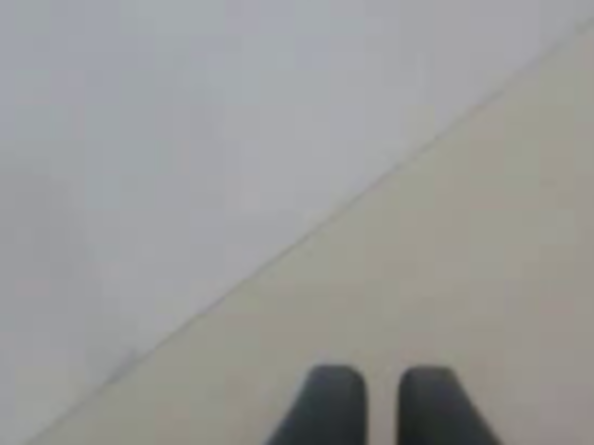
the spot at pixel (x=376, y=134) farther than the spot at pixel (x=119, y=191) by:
4.5 inches
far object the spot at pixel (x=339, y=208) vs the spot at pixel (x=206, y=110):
the spot at pixel (x=339, y=208)
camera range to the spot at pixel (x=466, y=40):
26.8 inches
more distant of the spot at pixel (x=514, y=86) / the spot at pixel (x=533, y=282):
the spot at pixel (x=514, y=86)
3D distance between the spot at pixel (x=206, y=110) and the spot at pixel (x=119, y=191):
2.4 inches
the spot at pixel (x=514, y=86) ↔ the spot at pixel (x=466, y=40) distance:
2.7 inches
